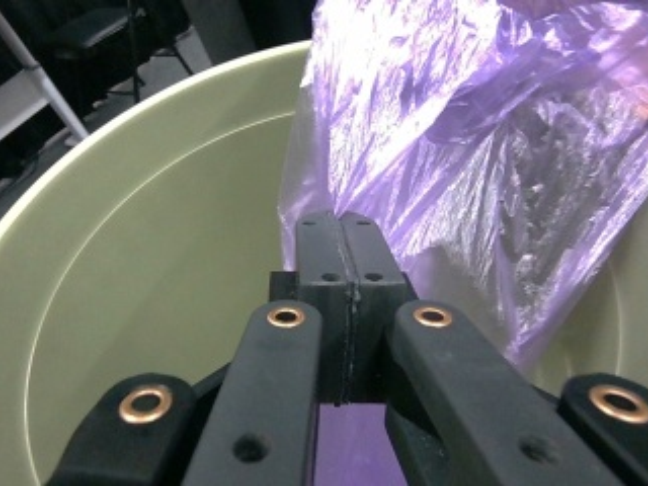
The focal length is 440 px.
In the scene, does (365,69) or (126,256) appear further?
(126,256)

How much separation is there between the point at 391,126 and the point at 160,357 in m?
0.16

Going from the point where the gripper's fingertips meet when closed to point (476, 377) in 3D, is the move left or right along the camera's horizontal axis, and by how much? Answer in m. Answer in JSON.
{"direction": "right", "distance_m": 0.018}

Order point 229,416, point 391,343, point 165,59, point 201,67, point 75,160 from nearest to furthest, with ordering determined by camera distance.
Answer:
point 229,416 → point 391,343 → point 75,160 → point 201,67 → point 165,59

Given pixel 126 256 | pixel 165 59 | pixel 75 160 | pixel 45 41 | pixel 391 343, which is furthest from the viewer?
pixel 165 59

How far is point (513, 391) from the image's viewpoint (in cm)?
5.9

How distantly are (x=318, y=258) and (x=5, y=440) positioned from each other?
0.366 feet

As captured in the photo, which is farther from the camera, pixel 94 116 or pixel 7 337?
pixel 94 116

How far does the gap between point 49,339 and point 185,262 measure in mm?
75

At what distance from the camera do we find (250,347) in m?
0.07

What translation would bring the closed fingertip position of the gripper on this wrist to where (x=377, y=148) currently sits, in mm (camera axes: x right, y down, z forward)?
(13, -31, 25)

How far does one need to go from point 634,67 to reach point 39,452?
222 mm

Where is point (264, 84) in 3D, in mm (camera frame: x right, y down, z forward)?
(-30, -78, 215)

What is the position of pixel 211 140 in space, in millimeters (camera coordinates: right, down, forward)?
(-56, -51, 216)

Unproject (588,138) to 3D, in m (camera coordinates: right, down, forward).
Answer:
(0.072, -0.029, 0.125)

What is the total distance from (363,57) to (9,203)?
204.3 cm

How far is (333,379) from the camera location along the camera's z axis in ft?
0.29

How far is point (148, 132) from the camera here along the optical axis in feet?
0.65

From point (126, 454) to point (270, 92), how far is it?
0.19 meters

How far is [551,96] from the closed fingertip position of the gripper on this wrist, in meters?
0.08

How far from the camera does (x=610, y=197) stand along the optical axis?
11.9 centimetres

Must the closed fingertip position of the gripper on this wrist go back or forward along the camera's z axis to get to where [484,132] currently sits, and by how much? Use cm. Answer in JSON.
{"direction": "forward", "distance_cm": 2.3}

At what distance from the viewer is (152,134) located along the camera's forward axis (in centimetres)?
19.9

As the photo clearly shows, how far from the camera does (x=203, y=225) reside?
225mm

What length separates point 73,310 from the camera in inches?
6.97

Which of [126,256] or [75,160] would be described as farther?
[126,256]

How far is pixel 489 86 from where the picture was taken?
0.14 m
